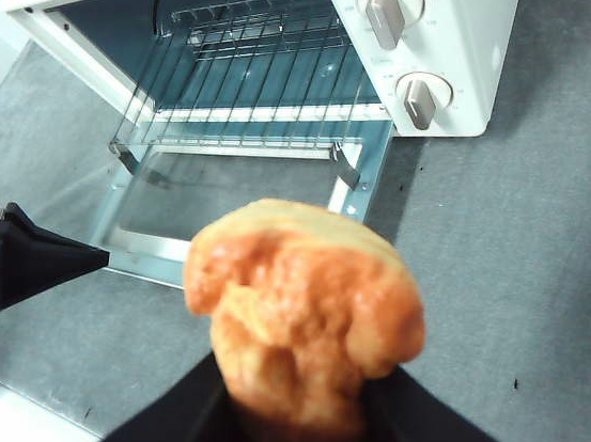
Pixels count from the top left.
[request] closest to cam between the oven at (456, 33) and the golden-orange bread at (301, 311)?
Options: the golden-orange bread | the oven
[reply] the golden-orange bread
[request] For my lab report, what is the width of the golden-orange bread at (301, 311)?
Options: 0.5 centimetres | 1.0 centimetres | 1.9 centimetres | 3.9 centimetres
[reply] 3.9 centimetres
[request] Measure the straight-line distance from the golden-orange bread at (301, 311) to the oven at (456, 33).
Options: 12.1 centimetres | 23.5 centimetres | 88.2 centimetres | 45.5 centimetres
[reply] 23.5 centimetres
